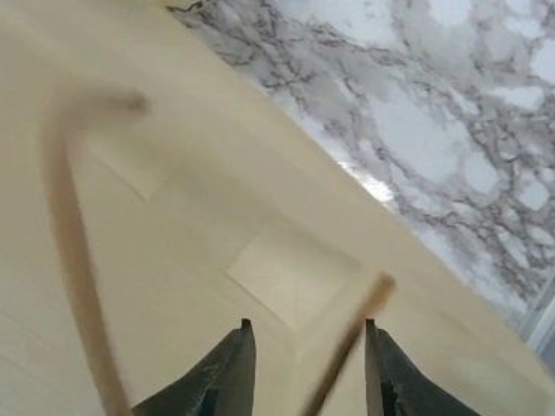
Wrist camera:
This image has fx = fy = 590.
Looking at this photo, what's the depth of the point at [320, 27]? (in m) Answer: ~0.427 m.
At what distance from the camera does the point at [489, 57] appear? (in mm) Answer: ~427 mm.
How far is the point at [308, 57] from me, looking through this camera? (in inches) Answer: ~16.8 in.
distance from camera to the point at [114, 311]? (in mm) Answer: ~360 mm.
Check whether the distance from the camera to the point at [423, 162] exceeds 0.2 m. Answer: Yes.
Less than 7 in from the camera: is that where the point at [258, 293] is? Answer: No.
